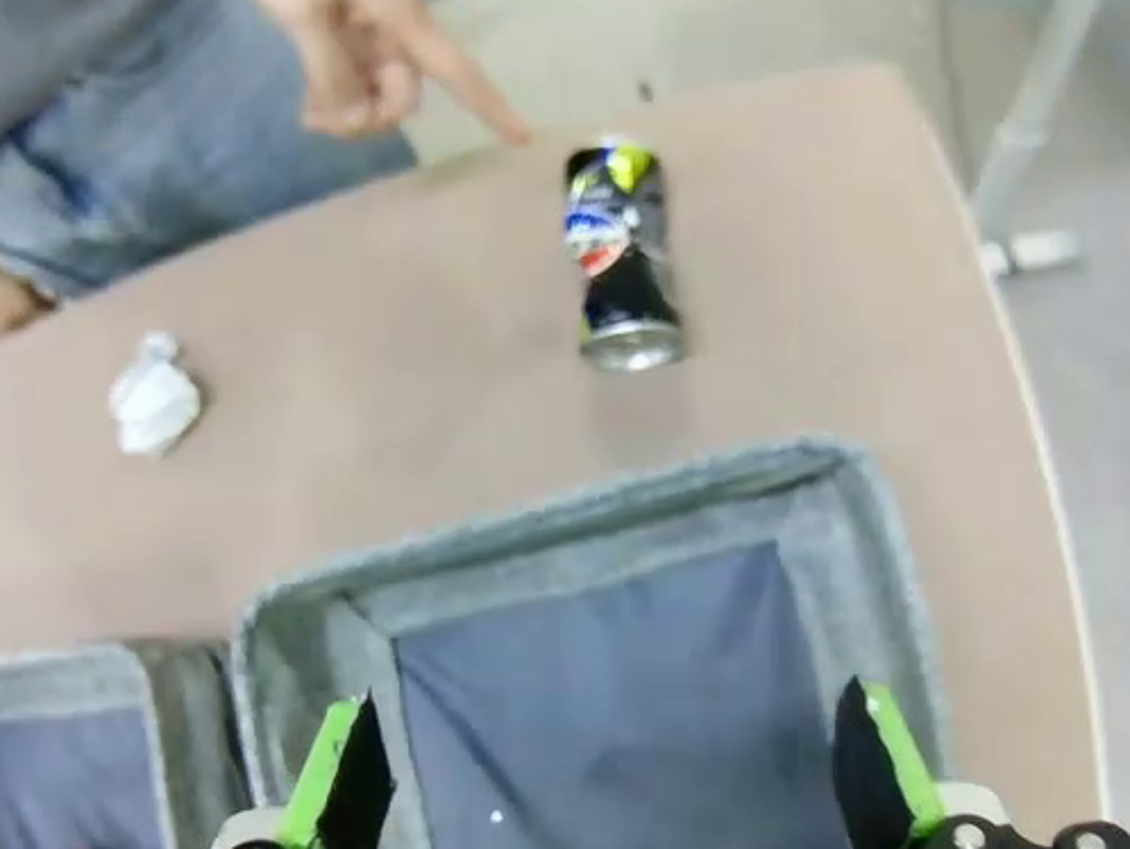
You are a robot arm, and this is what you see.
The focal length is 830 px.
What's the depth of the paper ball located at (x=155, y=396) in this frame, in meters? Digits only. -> 0.447
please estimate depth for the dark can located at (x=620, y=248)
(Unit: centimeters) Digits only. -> 38.4
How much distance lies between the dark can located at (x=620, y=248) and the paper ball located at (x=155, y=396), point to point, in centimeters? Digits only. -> 27.5
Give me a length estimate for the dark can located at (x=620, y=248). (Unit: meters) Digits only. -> 0.118
